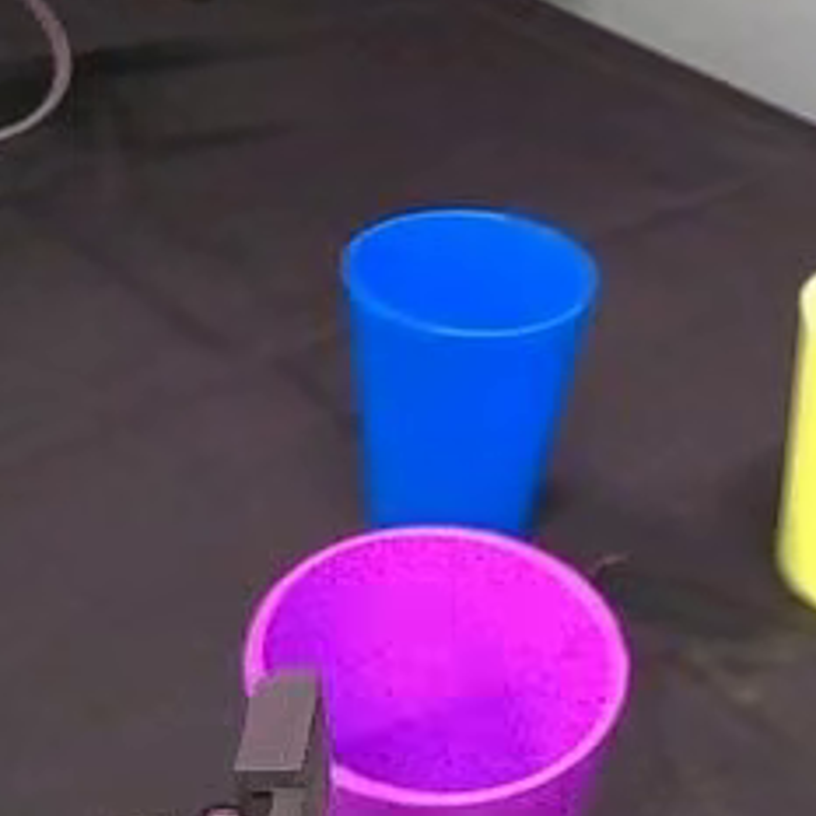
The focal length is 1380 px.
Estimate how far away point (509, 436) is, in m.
0.347
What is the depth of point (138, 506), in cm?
38.3
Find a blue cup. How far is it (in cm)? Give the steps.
Position in the image: (464, 365)
Endpoints: (350, 363), (574, 375)
Apparent span = sqrt((574 - 350)^2 + (375 - 363)^2) = 224 px
Physical span ≈ 5.7 cm
Distance from the camera = focal length * physical span / apparent span = 1380 * 5.7 / 224 = 35.1 cm
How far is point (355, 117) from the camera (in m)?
0.630
